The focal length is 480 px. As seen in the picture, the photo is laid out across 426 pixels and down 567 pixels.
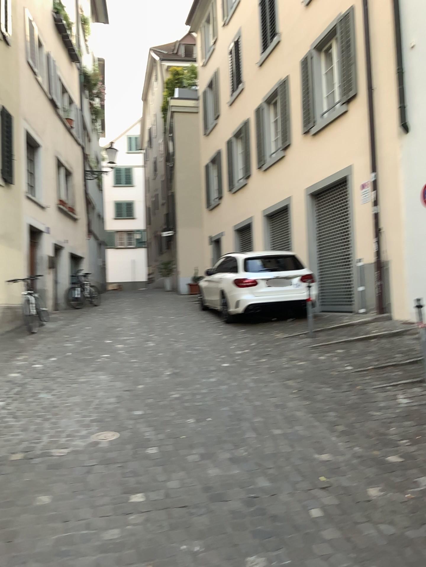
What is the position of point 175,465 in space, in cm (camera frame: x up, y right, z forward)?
(-116, -24, 301)

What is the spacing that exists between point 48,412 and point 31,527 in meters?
1.72

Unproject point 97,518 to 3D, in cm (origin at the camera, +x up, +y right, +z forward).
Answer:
(-121, -60, 243)

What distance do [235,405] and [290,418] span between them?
1.83ft

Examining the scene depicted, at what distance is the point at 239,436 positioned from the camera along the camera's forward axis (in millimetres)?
3467

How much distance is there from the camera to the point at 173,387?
472 centimetres

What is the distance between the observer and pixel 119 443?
3357 millimetres

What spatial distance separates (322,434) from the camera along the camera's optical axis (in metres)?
3.49

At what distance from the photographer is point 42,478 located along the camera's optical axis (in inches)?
112

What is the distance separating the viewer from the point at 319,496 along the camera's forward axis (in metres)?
2.61

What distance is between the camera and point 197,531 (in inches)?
90.7

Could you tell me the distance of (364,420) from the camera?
3.75m

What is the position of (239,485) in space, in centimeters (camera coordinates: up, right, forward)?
(-117, 15, 274)

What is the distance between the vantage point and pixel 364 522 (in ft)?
7.74
